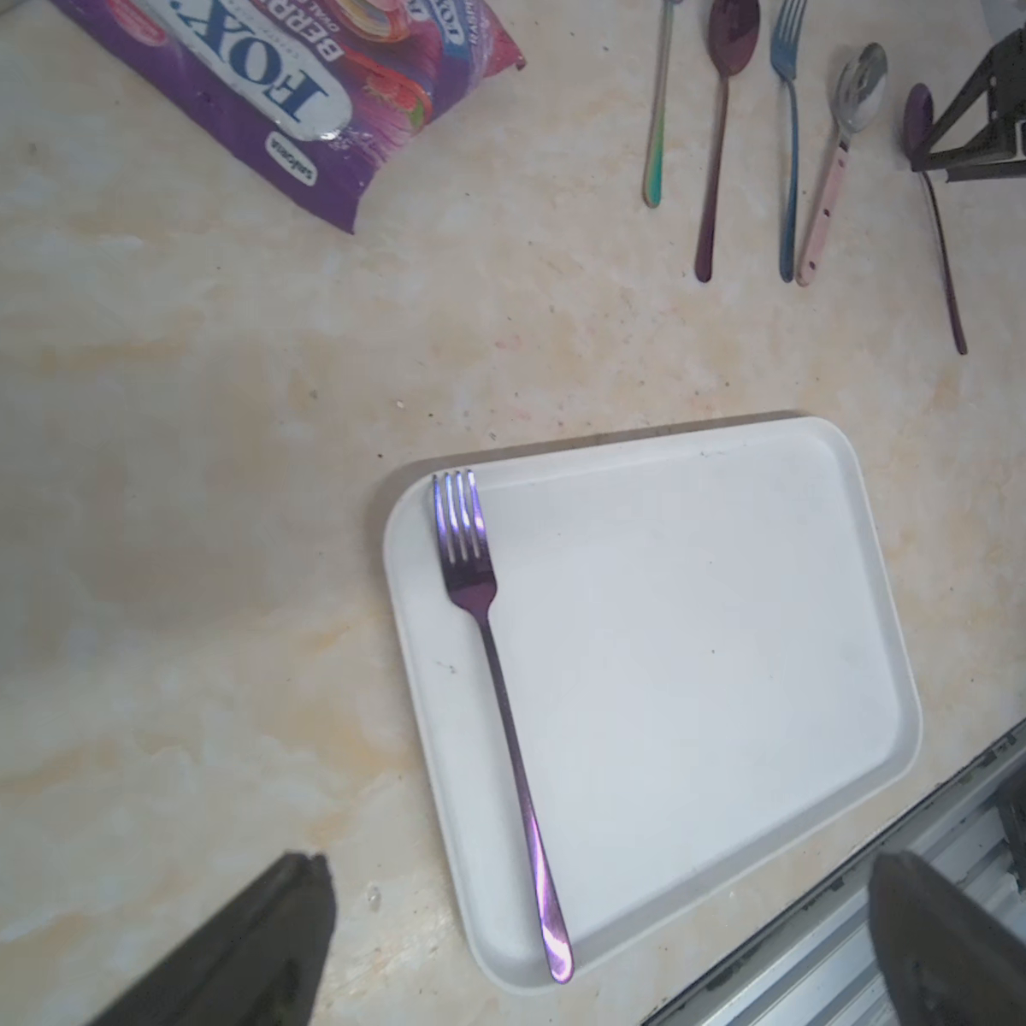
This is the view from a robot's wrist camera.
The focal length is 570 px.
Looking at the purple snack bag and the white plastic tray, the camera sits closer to the purple snack bag.
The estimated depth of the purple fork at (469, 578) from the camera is 0.257 metres.
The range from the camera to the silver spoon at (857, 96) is 0.430 metres.
